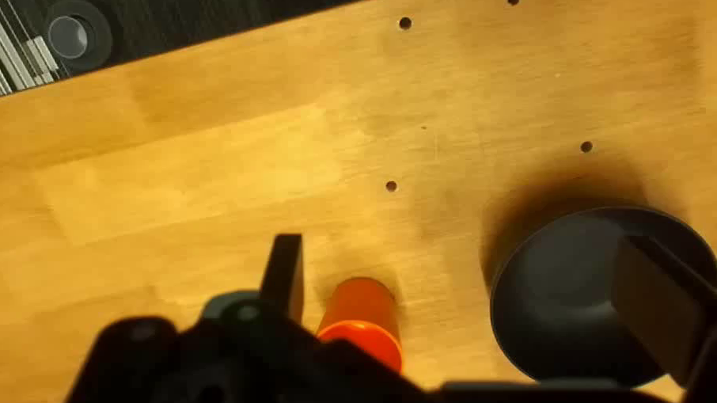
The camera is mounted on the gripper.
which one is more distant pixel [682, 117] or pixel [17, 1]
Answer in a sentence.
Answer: Pixel [17, 1] lies farther out.
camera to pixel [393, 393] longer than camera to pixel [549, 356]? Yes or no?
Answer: No.
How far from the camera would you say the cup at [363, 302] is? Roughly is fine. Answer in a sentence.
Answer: It's 48 cm away.
